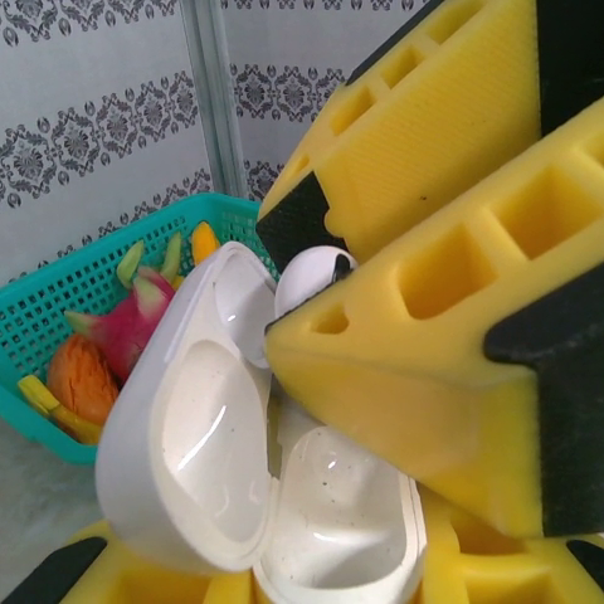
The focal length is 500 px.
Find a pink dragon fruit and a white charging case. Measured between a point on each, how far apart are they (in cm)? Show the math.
Pink dragon fruit: pixel (120, 334), depth ≈ 44.5 cm
White charging case: pixel (327, 534), depth ≈ 6.1 cm
Difference across the image ≈ 19.0 cm
Depth difference = 44.5 − 6.1 = 38.4 cm
Straight-line distance = √(difference across the image² + depth difference²) = √(19.0² + 38.4²) = 42.8 cm
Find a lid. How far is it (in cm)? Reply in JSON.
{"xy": [186, 487], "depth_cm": 5.1}
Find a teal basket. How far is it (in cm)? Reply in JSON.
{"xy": [3, 339], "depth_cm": 47.7}
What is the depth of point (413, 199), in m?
0.09
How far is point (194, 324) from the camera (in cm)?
6.4
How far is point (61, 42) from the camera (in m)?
0.48
